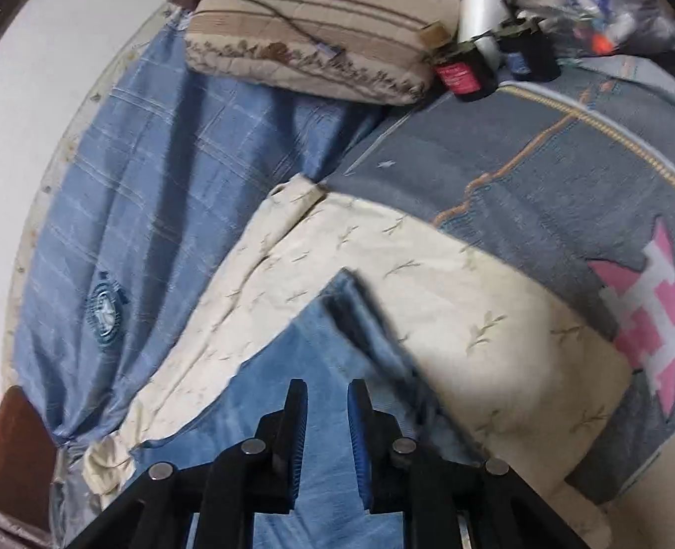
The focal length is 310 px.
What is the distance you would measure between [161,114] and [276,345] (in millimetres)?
459

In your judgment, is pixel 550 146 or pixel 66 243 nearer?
pixel 550 146

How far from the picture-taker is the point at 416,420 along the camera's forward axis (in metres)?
0.13

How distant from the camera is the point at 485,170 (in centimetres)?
19.9

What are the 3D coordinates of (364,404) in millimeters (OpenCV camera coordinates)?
(10, 45, 99)

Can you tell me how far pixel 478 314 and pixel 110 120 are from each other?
0.65 metres

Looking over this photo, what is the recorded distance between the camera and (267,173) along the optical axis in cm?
44.6

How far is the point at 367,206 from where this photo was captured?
0.900 ft

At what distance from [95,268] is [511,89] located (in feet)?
2.38

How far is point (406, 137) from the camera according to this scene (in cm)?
31.1

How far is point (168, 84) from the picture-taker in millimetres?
399

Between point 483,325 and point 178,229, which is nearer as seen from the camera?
point 483,325

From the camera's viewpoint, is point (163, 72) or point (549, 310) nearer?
point (549, 310)

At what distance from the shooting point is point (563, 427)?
9.7 cm

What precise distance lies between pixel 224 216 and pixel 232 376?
0.27 m

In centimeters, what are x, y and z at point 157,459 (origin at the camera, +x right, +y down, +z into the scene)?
(-22.8, 22.9, 28.4)

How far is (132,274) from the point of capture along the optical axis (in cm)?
47.0

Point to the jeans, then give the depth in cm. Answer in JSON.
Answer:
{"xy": [297, 353], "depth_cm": 20.9}

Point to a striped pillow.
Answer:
(327, 30)
